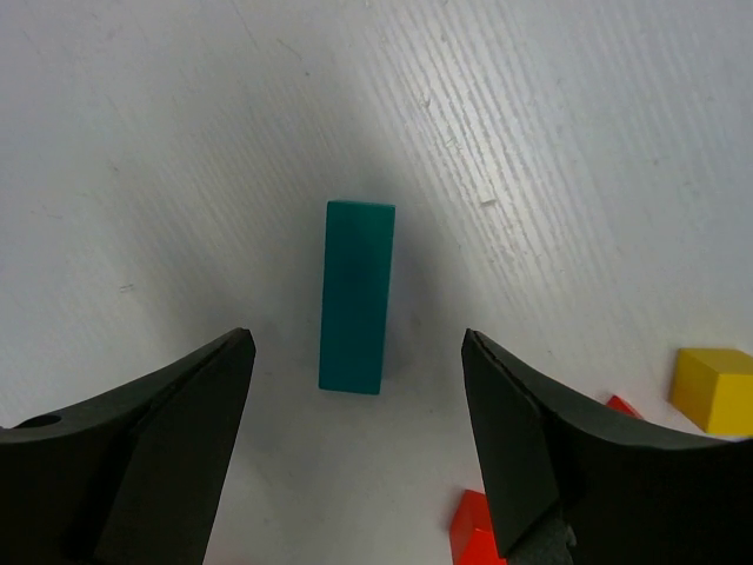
### gripper needs to line up with the yellow cube located at [712, 387]. which way should it move sideways, left or right?
right

### Moving the teal bar located at [359, 226] horizontally to reach the yellow cube located at [712, 387]: right or left?
right

### Image-space vertical direction of the teal bar located at [359, 226] relative to the yellow cube located at [712, 387]: up or down?
up

